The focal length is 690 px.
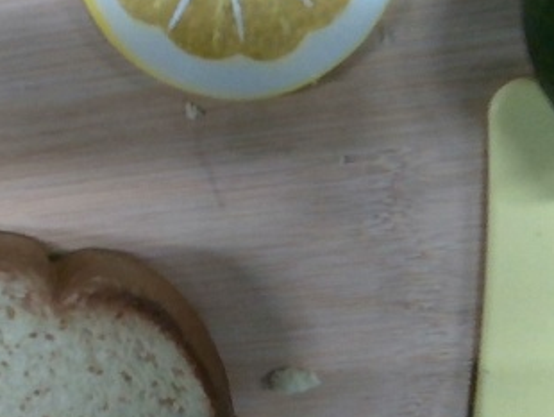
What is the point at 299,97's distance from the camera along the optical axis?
134mm

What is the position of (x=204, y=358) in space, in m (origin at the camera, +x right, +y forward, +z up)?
(-0.014, 0.134, -0.030)

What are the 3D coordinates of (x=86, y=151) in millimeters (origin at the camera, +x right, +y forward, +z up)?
(-38, 135, 11)

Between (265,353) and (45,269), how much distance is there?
0.169 feet

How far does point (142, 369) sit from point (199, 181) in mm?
39

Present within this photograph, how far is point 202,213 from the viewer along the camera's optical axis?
0.461 feet

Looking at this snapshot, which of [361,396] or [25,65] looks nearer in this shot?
[25,65]

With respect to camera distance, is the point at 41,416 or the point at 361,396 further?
the point at 361,396

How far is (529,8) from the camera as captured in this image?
0.105m

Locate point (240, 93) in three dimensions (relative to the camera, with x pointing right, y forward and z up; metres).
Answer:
(-0.007, 0.129, 0.021)

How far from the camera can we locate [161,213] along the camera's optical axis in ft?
0.460

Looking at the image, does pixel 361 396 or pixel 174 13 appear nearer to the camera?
pixel 174 13

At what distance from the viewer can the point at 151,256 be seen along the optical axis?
14.3 cm

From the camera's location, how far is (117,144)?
0.443 feet

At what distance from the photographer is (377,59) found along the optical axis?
132 mm

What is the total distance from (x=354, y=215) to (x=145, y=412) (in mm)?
57

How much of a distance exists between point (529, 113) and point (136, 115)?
73 millimetres

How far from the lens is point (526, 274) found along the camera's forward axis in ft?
0.475

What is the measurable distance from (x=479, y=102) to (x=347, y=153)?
26 millimetres

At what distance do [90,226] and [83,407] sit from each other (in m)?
0.037

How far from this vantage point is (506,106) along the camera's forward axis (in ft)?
0.442
